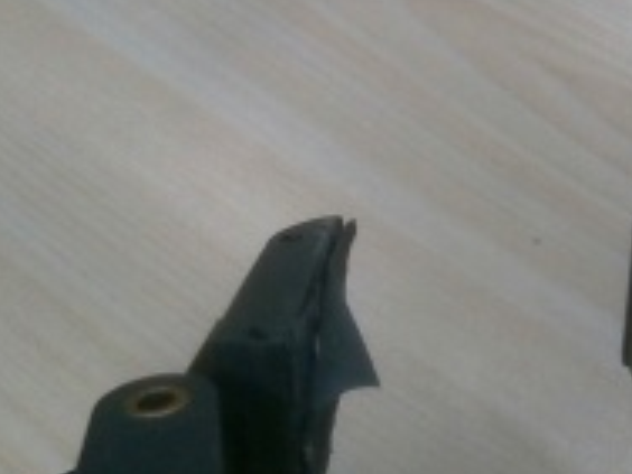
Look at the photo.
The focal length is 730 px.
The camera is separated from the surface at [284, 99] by 0.189 metres.
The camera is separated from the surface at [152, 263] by 0.173 metres.
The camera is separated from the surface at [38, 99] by 0.195 metres.
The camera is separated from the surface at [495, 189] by 0.174 metres.
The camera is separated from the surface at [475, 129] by 0.181 metres.
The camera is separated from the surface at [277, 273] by 0.089 metres.
